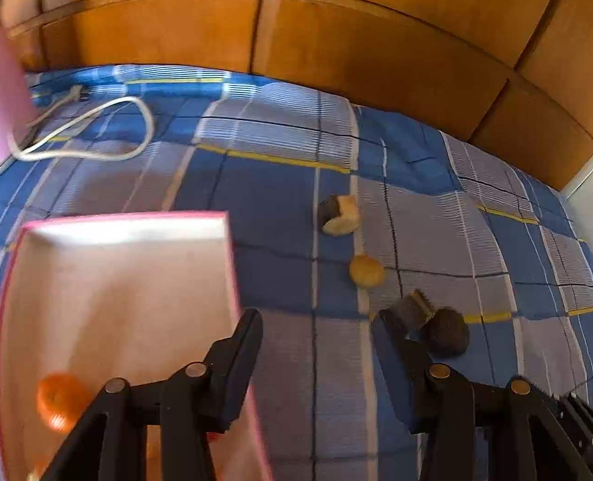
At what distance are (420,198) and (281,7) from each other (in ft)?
0.981

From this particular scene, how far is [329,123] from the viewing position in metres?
0.318

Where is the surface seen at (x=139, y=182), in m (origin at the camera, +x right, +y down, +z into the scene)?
(-0.149, -0.055, 0.235)

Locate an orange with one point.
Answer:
(59, 401)

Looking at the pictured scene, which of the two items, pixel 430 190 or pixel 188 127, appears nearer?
pixel 188 127

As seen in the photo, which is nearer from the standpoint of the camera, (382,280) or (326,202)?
(382,280)

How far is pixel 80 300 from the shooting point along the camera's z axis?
16.3 cm

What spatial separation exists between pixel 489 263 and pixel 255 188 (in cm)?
25.7

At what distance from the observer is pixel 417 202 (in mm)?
295

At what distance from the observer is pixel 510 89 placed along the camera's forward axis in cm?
31.7

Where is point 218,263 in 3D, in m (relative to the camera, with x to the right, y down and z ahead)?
(-0.058, 0.017, 0.205)

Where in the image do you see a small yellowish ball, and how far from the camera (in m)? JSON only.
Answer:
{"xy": [365, 271], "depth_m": 0.217}

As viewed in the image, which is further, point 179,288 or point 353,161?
point 353,161

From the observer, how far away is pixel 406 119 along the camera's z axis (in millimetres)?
360

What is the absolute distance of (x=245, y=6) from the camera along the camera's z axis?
10.39 inches

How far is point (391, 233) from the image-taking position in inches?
10.35

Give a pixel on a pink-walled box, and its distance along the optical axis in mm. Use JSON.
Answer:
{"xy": [226, 243], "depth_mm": 187}

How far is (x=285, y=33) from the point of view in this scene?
30.0 centimetres

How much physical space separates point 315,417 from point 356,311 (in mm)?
88

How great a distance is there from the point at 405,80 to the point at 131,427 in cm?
45.3
